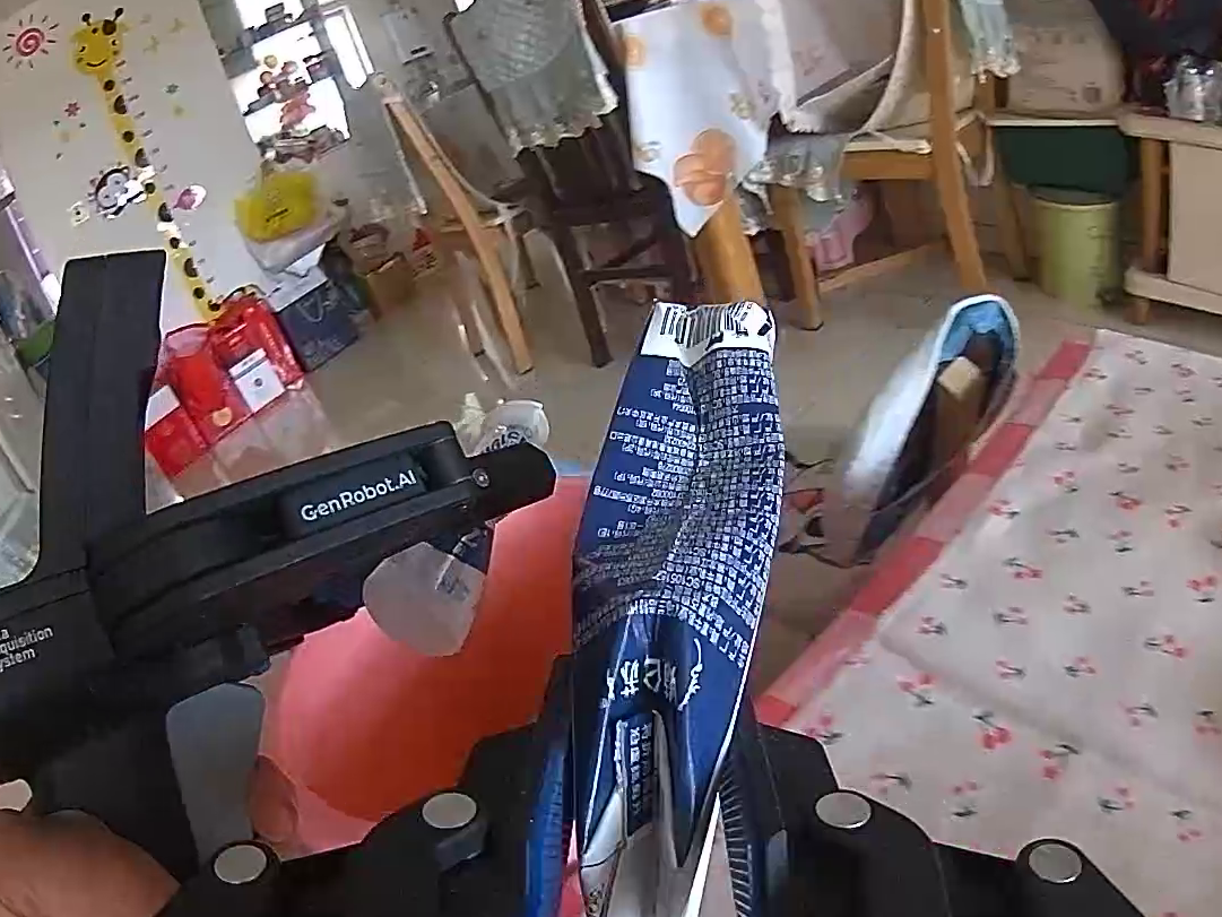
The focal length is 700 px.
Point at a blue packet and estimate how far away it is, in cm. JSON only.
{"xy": [686, 486], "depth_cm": 11.9}
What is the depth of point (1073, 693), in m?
0.230
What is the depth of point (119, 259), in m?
0.123
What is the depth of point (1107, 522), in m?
0.289
